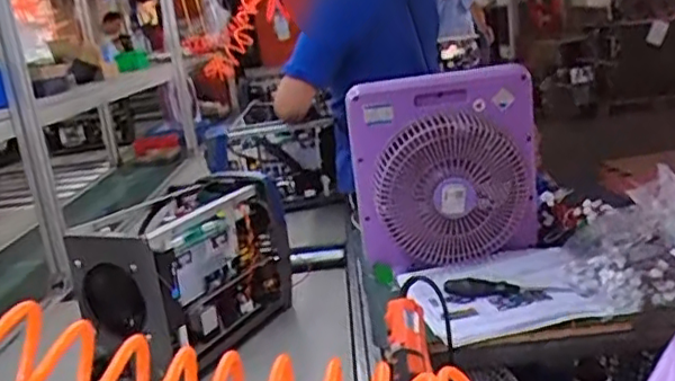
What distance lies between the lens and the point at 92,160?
2774 millimetres

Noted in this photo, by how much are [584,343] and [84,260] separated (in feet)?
2.327

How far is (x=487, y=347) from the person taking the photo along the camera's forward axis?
0.964 meters

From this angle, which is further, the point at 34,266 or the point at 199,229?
the point at 34,266

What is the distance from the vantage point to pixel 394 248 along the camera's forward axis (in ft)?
3.917

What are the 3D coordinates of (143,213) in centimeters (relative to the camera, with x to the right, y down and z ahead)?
(-30.5, 3.6, 108.0)

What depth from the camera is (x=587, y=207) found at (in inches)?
50.49

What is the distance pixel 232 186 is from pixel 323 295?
0.949ft

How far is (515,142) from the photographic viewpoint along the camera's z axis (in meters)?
1.168

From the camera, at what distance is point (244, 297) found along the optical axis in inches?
45.24

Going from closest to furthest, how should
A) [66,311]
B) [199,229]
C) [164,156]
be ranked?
[199,229] < [66,311] < [164,156]

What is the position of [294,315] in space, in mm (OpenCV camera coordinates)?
(-77, 222, 1229)

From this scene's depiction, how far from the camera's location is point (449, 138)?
44.89 inches

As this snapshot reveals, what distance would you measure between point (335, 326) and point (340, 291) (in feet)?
0.219

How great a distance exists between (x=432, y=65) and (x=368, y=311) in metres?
0.952

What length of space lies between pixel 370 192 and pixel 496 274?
0.252 metres

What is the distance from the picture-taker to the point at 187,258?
101.9cm

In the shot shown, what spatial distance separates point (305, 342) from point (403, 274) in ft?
0.731

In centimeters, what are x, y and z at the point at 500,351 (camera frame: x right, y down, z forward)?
(22.7, 22.4, 96.0)

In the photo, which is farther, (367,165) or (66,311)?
(66,311)

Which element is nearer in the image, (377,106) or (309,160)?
(377,106)

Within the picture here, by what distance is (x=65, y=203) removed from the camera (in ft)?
6.900

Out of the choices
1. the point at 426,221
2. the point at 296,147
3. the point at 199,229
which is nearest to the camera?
the point at 199,229
